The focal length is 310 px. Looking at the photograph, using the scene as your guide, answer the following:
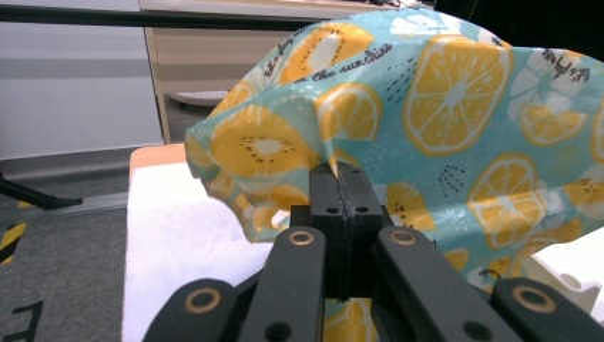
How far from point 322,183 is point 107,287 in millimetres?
1122

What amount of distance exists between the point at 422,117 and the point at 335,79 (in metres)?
0.045

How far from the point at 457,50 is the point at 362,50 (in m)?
0.039

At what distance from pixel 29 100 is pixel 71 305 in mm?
827

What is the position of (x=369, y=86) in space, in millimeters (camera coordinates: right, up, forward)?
(26, 32, 118)

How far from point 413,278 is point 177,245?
34.8 cm

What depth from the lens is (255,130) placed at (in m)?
0.138

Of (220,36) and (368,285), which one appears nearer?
(368,285)

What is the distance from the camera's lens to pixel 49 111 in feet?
4.068

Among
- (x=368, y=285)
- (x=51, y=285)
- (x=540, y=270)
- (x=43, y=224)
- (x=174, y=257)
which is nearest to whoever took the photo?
(x=368, y=285)

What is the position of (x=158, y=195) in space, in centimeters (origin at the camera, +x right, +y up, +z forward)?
(-19.8, -3.4, 42.4)

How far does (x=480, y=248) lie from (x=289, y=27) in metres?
1.148

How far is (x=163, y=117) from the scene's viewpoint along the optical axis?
1.452 metres

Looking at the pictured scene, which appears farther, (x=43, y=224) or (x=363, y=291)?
(x=43, y=224)

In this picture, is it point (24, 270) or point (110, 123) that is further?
point (110, 123)

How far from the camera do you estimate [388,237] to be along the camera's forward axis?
0.072 m

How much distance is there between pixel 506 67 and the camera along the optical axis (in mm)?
140

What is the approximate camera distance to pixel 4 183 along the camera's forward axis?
1.083m

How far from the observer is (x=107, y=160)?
144.1cm

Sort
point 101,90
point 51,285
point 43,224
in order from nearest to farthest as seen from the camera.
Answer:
point 51,285
point 43,224
point 101,90

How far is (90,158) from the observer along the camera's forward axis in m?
1.407

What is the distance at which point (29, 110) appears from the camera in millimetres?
1211

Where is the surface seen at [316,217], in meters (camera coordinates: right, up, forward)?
(0.004, -0.012, 0.080)
